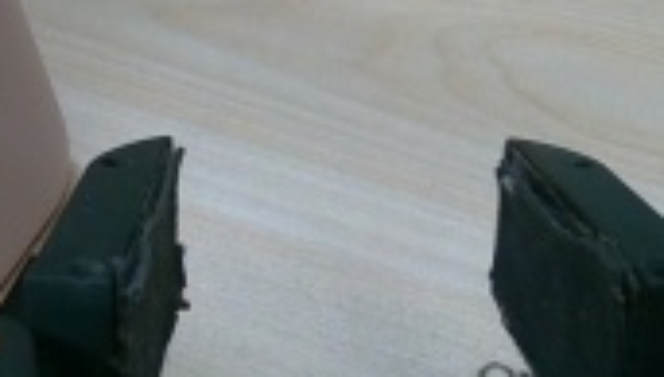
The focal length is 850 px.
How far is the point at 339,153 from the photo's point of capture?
193mm

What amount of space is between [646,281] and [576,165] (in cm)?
2.6

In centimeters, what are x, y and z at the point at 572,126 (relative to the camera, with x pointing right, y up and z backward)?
(5.5, 1.4, -19.7)

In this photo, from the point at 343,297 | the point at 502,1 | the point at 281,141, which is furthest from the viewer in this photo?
the point at 502,1

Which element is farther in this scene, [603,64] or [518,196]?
[603,64]

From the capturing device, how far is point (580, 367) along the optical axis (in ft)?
0.269

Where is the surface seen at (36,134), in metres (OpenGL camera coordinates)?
(-0.060, 0.011, -0.166)

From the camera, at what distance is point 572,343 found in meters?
0.084

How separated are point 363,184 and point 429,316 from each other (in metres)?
0.034

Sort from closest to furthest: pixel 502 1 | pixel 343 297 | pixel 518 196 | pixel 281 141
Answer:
1. pixel 518 196
2. pixel 343 297
3. pixel 281 141
4. pixel 502 1

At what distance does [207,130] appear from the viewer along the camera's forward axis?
19.8 cm

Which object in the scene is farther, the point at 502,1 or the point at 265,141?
the point at 502,1

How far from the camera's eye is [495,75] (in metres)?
0.207

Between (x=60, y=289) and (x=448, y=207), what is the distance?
0.123m

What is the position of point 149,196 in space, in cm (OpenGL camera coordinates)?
(-1.9, -0.1, -8.8)

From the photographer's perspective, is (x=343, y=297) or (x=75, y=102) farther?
(x=75, y=102)

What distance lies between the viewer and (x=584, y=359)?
8.1 cm

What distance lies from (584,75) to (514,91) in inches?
0.70

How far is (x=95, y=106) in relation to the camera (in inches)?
7.98

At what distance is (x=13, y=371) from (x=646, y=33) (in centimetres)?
18.8

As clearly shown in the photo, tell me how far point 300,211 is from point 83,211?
10.3 cm

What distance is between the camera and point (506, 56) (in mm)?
210

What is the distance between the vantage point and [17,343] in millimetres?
68
